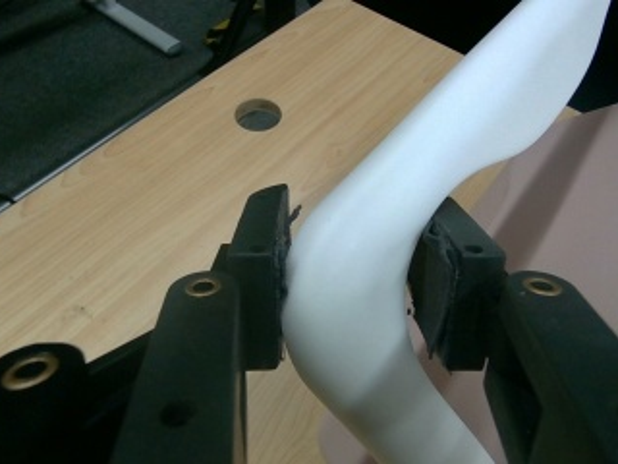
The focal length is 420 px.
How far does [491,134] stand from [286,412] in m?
0.247

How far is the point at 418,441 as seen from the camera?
101 millimetres

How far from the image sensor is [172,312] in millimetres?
72

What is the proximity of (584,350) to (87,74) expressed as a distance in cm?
170.4

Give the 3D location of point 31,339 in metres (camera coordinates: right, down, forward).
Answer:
(-0.205, 0.079, 0.313)

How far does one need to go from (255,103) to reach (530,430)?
1.441 feet

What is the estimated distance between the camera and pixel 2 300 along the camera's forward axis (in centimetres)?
32.8

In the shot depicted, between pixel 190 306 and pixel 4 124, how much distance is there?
1.586 metres

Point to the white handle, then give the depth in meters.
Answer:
(364, 261), 0.092 meters

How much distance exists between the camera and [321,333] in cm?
9.1

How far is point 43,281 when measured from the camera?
33.8cm

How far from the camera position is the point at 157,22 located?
1627 mm

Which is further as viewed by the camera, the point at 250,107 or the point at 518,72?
the point at 250,107

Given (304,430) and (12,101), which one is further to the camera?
(12,101)

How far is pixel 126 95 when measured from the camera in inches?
55.35

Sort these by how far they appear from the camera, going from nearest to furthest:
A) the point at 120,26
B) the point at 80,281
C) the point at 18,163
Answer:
1. the point at 80,281
2. the point at 18,163
3. the point at 120,26

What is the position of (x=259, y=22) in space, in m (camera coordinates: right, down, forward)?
(-0.189, -0.808, 1.614)

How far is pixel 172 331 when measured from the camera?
0.221 ft
